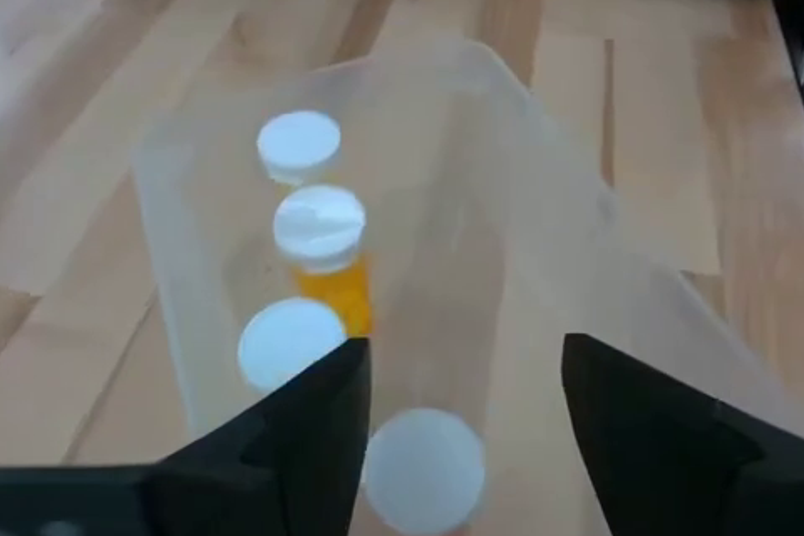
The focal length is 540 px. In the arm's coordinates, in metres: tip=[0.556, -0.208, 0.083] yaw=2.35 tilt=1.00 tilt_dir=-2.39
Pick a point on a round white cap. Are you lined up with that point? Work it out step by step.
Round white cap: pixel (320, 220)
Spot straight below the gripper: (435, 477)
Gap right in the image ~ -0.035 m
Gap up in the image ~ 0.050 m
Image right, in the arm's axes = (cos(yaw), sin(yaw)) = (cos(2.35), sin(2.35)) = (-0.703, 0.711)
Image up, in the arm's axes = (-sin(yaw), cos(yaw)) = (-0.711, -0.703)
Move = gap right * image right + gap up * image up = -0.035 * (-0.703, 0.711) + 0.050 * (-0.711, -0.703) = (-0.011, -0.060) m
Target = tip + move = (0.556, -0.208) + (-0.011, -0.060) = (0.545, -0.268) m
Distance to move = sqrt((-0.011)**2 + (-0.060)**2) = 0.061 m
Lined up (within 0.02 m)? 0.061 >= 0.02, so no
